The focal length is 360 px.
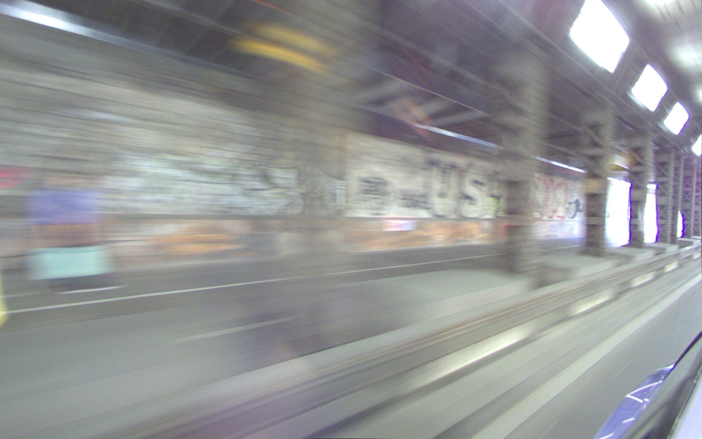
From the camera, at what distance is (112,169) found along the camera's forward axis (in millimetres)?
7023

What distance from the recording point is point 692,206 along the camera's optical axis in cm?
1487

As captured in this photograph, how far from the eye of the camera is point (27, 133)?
6.24 meters

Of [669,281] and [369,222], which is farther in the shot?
[369,222]

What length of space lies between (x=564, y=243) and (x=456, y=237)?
20.4 ft

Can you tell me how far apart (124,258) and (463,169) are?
12311 mm

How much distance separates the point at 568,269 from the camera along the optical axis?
5204mm

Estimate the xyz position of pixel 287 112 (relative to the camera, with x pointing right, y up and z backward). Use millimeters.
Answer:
(-429, 716, -2639)

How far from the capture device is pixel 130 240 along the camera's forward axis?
7.14 meters

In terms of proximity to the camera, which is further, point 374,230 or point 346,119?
point 374,230

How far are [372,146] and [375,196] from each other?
60.8 inches

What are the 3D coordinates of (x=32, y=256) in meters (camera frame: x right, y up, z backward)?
(-4.37, -0.56, -5.06)

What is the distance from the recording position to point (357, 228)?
11049 mm

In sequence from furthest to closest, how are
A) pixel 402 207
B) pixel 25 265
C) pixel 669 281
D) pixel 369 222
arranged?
pixel 402 207
pixel 369 222
pixel 669 281
pixel 25 265

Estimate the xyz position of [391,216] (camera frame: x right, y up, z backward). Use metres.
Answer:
(1.49, -0.02, -12.10)

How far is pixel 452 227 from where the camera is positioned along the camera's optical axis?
46.9ft

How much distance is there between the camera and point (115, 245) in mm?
6988

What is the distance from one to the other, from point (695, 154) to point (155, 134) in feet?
61.6

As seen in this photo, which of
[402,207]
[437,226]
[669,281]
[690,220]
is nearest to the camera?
[669,281]

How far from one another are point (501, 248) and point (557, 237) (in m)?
17.9

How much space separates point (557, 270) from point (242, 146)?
6.97 metres

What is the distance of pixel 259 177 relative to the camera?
356 inches

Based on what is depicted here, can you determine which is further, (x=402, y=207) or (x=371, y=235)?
(x=402, y=207)
